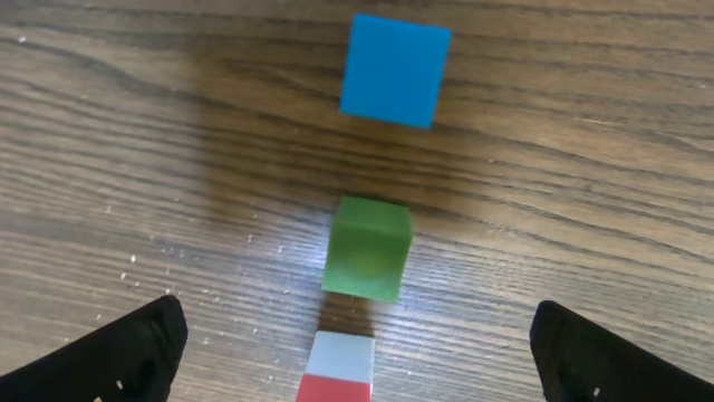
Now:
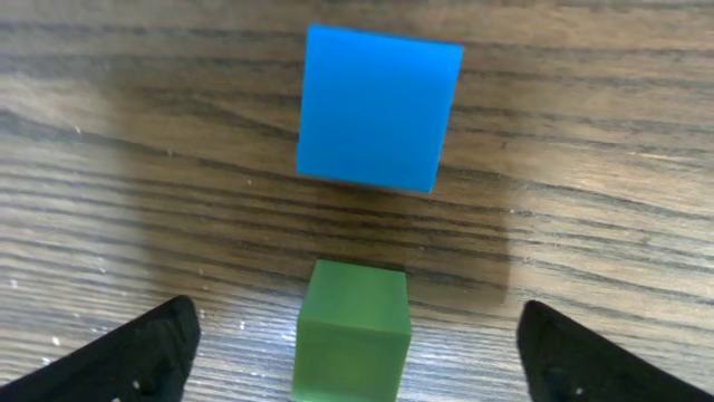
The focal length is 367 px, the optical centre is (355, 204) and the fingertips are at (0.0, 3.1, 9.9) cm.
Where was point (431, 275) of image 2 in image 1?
[428, 209]
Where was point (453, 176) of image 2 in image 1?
[447, 132]
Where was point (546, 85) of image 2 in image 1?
[514, 66]
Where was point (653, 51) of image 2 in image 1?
[588, 44]
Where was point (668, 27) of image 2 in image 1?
[598, 28]
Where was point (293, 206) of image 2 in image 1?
[327, 151]
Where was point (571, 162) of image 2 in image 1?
[533, 124]
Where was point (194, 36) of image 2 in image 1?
[267, 23]
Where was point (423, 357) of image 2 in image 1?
[420, 280]
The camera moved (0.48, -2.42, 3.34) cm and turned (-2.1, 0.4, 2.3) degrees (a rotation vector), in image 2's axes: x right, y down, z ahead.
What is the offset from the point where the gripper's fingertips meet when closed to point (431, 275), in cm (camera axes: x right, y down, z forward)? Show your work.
In image 1: (428, 209)
Lens distortion: small
Without the rotation = (428, 209) rotated by (2.1, -0.4, -2.3) degrees = (425, 193)
Parallax in y = 193 - 275 = -82 px
Pixels from centre = 193 - 204 = -11 px
Depth = (focal length * move down - pixels from centre * move ahead) / parallax = (367 * (-2.42) - (-11) * 3.34) / (-82) = (-888.14 - (-36.74)) / (-82) = -851.4 / (-82) = 10.4 cm
Right of the camera = (x - centre x) * depth / focal length = (431 - 355) * 10.4 / 367 = 2.2 cm
Down from the camera = (y - centre y) * depth / focal length = (275 - 204) * 10.4 / 367 = 2.0 cm
Offset = (right, down, depth) - fingertips = (2.2, 2.0, 10.4) - (0.0, 3.1, 9.9) = (2.2, -1.1, 0.5) cm
Between the fingers? maybe
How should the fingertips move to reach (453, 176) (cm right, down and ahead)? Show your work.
In image 1: (447, 132)
Lens distortion: small
Without the rotation = (447, 132) rotated by (2.1, -0.4, -2.3) degrees = (442, 114)
Parallax in y = 114 - 176 = -62 px
Pixels from centre = 114 - 204 = -90 px
Depth = (focal length * move down - pixels from centre * move ahead) / parallax = (367 * (-2.42) - (-90) * 3.34) / (-62) = (-888.14 - (-300.6)) / (-62) = -587.54 / (-62) = 9.5 cm
Right of the camera = (x - centre x) * depth / focal length = (453 - 355) * 9.5 / 367 = 2.5 cm
Down from the camera = (y - centre y) * depth / focal length = (176 - 204) * 9.5 / 367 = -0.7 cm
Offset = (right, down, depth) - fingertips = (2.5, -0.7, 9.5) - (0.0, 3.1, 9.9) = (2.5, -3.8, -0.4) cm
Between the fingers? no
